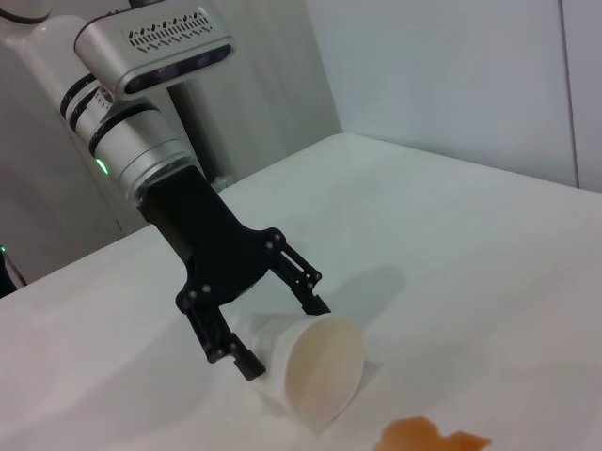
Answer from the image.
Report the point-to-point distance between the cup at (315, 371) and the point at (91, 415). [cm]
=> Approx. 21.4 cm.
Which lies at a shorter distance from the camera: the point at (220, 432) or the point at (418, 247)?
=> The point at (220, 432).
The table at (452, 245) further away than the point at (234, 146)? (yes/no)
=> No.
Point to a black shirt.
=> Not in view.
